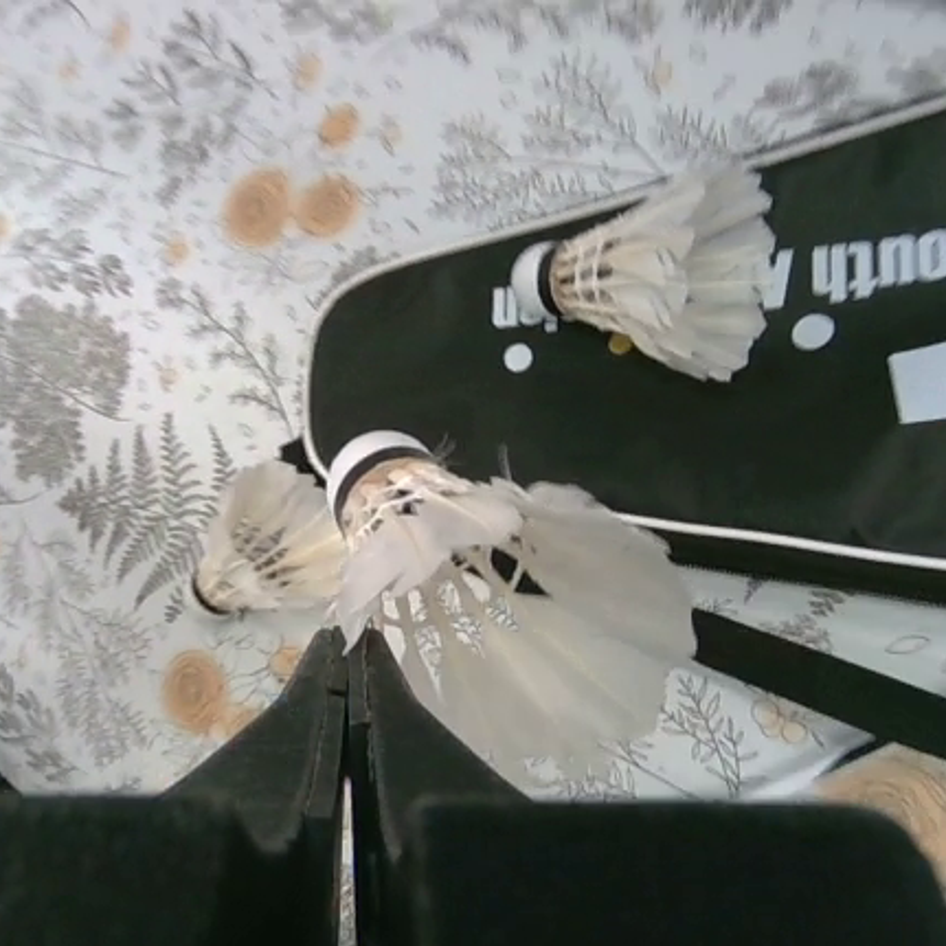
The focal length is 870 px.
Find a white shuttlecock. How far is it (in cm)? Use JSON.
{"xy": [672, 275], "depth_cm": 25.8}
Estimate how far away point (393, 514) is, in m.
0.156
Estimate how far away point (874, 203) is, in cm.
27.9
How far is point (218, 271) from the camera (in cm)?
43.0
